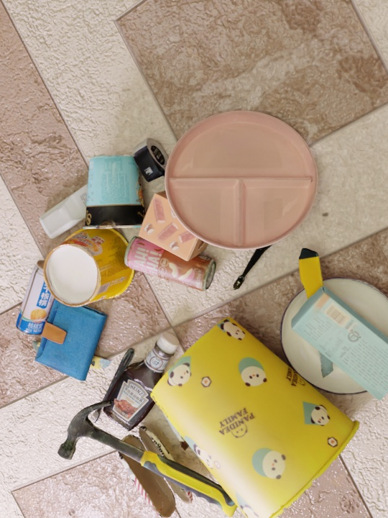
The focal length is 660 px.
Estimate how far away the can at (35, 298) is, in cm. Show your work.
Opposite edges: (41, 262), (18, 329)
Actual size: about 13.1 cm
Size in pixels = sqrt((41 - 18)^2 + (329 - 262)^2) = 71 px
Distance from the camera = focal length * actual size / size in pixels = 660 * 13.1 / 71 = 121.8 cm
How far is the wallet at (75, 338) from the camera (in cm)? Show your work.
Opposite edges: (88, 307), (64, 374)
Actual size: about 13.1 cm
Size in pixels = sqrt((88 - 64)^2 + (374 - 307)^2) = 71 px
Distance from the camera = focal length * actual size / size in pixels = 660 * 13.1 / 71 = 121.8 cm
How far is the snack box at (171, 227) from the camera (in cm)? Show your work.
Opposite edges: (152, 196), (198, 255)
Actual size: about 12.1 cm
Size in pixels = sqrt((198 - 152)^2 + (255 - 196)^2) = 75 px
Distance from the camera = focal length * actual size / size in pixels = 660 * 12.1 / 75 = 106.5 cm
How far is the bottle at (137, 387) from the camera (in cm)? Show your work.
Opposite edges: (169, 331), (123, 427)
Actual size: about 19.0 cm
Size in pixels = sqrt((169 - 123)^2 + (427 - 331)^2) = 106 px
Distance from the camera = focal length * actual size / size in pixels = 660 * 19.0 / 106 = 118.3 cm
